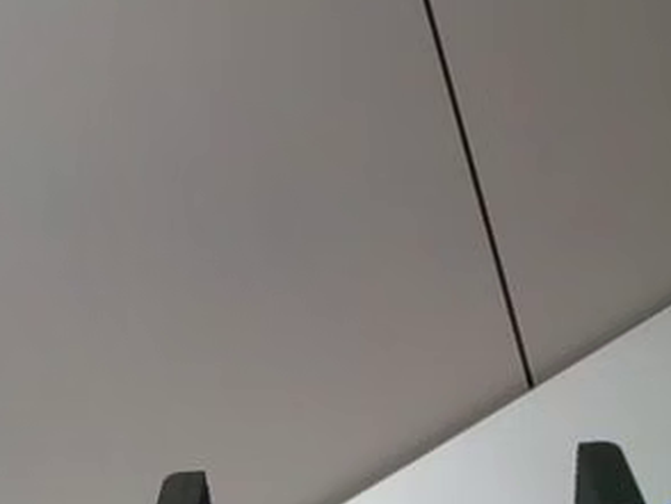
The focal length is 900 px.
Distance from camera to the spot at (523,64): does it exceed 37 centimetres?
yep
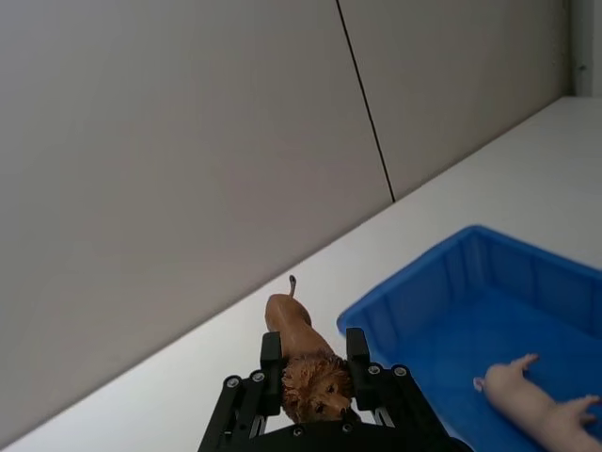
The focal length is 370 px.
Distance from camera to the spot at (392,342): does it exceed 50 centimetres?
nope
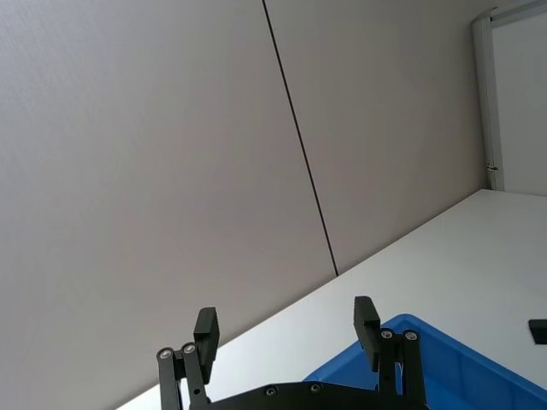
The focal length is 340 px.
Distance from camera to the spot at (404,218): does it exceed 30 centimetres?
yep
